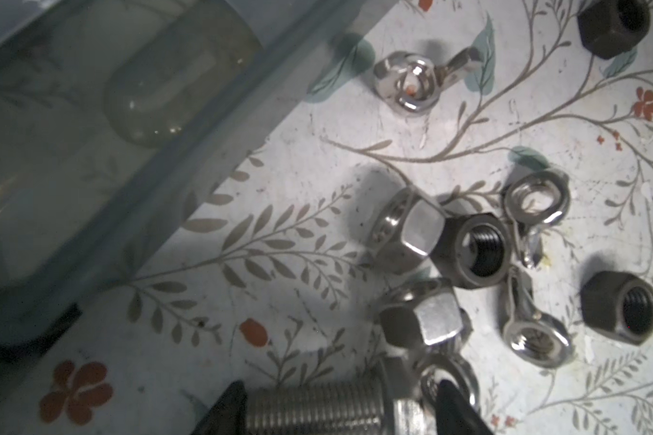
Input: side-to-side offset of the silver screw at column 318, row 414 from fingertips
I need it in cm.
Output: left by 0.6
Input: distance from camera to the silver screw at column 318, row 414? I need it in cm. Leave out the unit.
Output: 9.1
